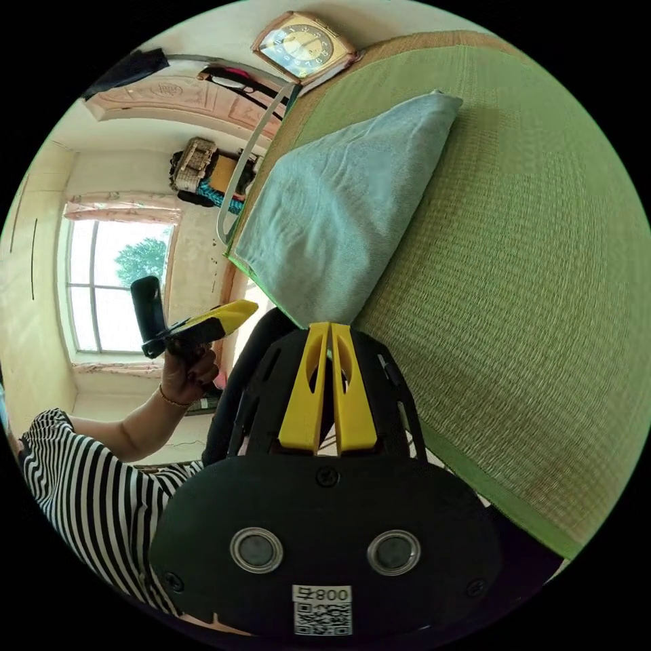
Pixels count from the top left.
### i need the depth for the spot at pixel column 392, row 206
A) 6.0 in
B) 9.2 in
A

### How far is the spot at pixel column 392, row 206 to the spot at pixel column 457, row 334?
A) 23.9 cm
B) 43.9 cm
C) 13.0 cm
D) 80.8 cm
C

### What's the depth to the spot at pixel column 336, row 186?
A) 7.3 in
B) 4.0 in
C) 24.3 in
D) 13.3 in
A

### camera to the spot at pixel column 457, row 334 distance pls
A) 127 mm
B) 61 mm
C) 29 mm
A

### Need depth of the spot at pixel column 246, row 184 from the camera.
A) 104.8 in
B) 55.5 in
B

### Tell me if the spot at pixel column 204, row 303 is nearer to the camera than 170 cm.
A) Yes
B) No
B

